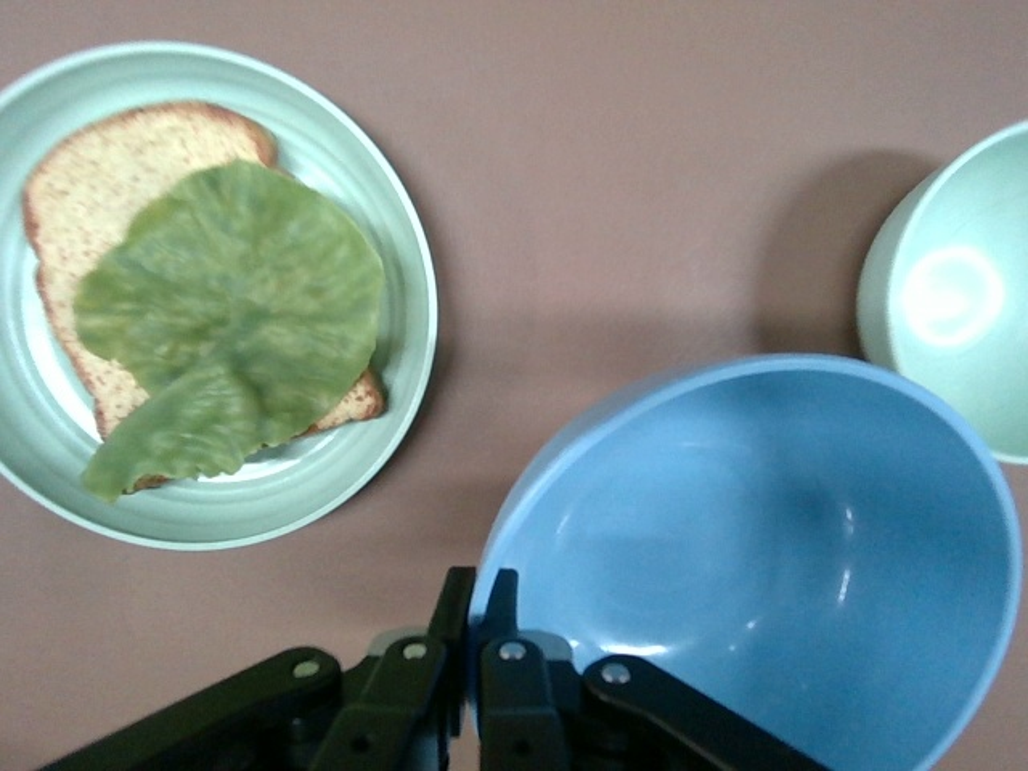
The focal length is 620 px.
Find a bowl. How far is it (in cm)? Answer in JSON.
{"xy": [783, 529], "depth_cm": 18.8}
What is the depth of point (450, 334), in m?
0.282
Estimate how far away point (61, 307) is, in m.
0.245
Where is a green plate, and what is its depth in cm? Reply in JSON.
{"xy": [291, 485], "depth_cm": 27.6}
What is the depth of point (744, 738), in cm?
9.4
